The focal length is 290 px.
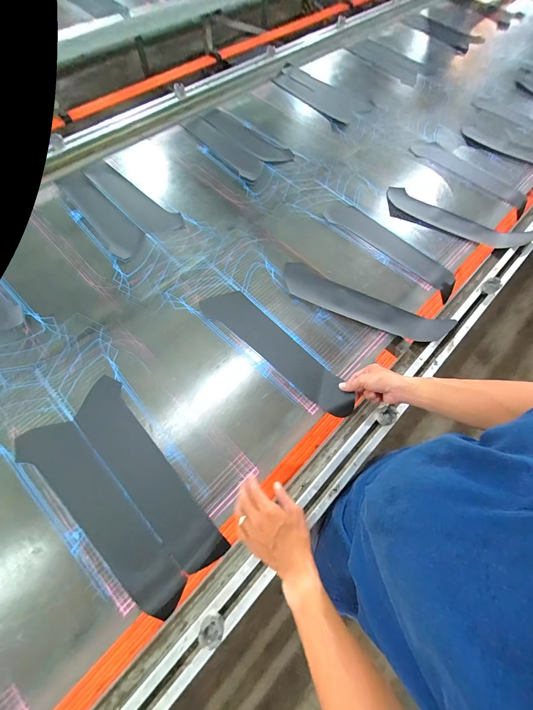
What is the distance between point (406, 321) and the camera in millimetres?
746

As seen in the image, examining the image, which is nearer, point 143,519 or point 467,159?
point 143,519

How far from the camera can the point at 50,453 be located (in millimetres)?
591

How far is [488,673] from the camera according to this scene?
0.542 ft

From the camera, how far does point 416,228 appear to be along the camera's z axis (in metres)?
0.893

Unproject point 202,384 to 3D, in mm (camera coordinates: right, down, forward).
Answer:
(-150, 70, 678)

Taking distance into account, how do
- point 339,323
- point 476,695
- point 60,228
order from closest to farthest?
point 476,695 < point 339,323 < point 60,228

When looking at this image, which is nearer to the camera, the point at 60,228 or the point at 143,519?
the point at 143,519

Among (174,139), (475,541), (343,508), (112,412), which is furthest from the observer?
(174,139)

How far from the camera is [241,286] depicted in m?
0.794

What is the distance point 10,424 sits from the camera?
61.2cm

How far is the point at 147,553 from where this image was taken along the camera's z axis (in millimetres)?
538

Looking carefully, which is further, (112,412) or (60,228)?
(60,228)

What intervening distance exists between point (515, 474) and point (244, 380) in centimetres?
51.3

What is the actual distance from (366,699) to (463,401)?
39.9cm

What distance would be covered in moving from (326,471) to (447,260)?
2.275ft

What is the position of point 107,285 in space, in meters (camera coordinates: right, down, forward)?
(-0.429, -0.188, 0.777)

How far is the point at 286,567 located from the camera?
43.3cm

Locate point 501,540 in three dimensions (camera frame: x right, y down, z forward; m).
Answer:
(0.166, 0.132, 0.205)

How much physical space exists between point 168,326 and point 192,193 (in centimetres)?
50.1

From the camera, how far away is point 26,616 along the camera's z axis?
50.0 cm

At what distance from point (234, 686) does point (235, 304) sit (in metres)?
1.438

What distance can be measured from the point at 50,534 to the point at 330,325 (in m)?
0.737
